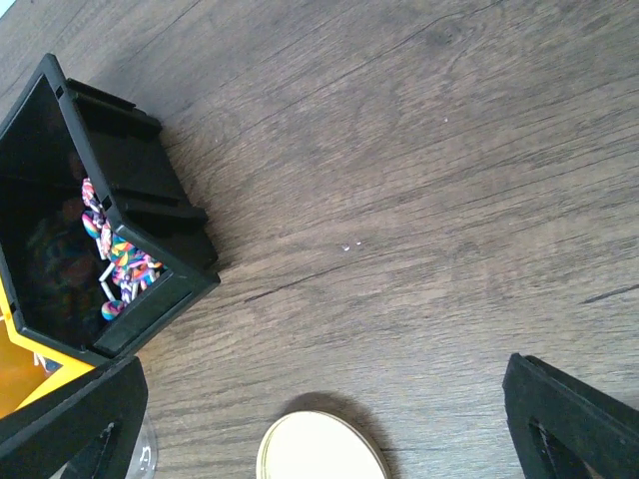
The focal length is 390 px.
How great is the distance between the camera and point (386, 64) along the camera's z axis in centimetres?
22.3

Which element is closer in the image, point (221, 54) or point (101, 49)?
point (221, 54)

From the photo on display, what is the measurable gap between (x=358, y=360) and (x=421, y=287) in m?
0.056

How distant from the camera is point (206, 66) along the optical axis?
29.0 cm

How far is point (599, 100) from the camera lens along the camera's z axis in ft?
0.574

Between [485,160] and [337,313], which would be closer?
[485,160]

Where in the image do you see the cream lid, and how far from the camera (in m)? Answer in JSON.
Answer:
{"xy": [321, 451], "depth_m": 0.228}

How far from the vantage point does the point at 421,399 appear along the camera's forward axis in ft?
0.675

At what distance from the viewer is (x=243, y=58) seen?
0.274m

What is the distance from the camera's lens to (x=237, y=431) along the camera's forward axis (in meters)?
0.261

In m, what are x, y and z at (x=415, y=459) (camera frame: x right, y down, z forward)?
(0.052, 0.117, 0.206)

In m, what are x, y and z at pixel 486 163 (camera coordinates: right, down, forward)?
(0.086, -0.039, 0.196)

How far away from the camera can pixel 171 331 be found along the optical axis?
29.4cm

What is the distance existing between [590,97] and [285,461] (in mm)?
258

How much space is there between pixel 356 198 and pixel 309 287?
0.204 feet

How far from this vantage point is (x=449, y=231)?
203mm

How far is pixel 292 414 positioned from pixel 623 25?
10.21 inches

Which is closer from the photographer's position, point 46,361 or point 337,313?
point 337,313
